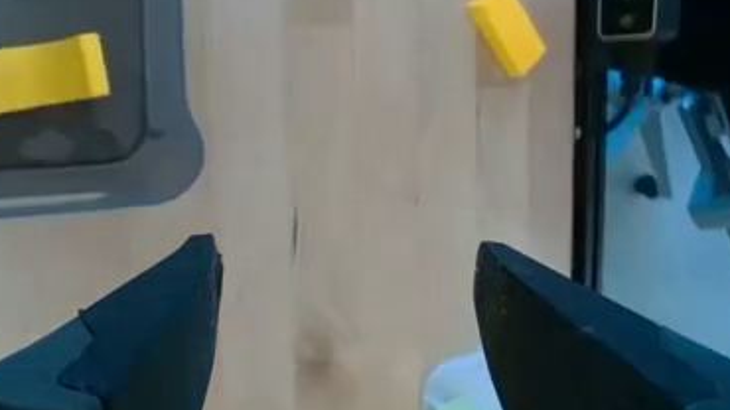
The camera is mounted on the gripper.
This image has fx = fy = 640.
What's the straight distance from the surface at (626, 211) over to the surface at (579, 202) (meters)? 0.053
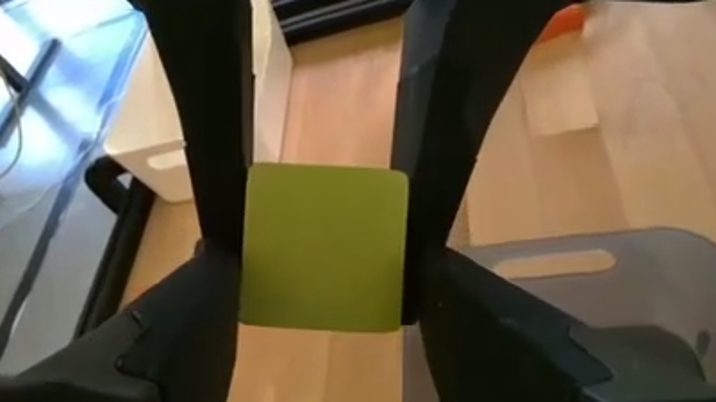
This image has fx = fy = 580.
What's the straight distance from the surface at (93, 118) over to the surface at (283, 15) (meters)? 2.223
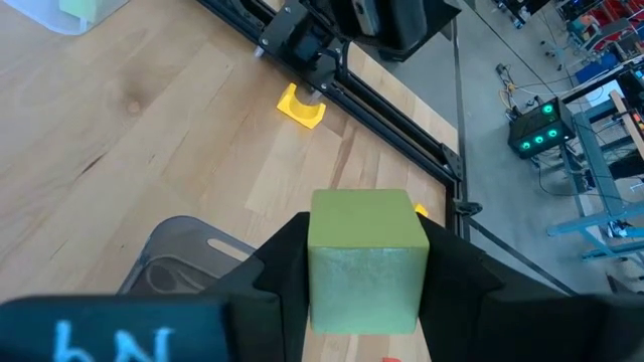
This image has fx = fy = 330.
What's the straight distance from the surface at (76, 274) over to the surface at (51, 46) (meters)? 0.228
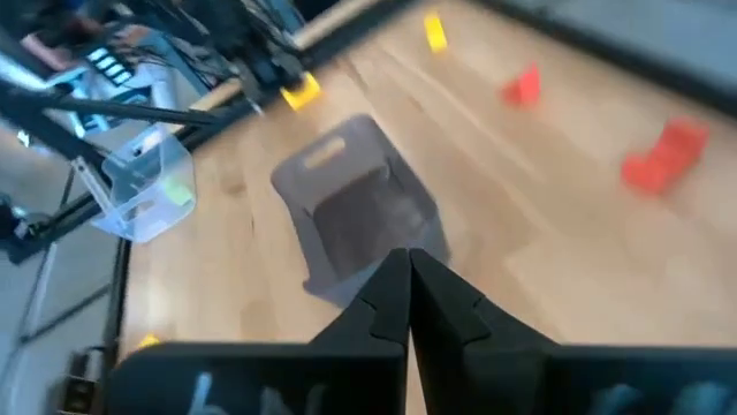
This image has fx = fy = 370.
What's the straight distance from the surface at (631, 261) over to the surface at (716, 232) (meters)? 0.062
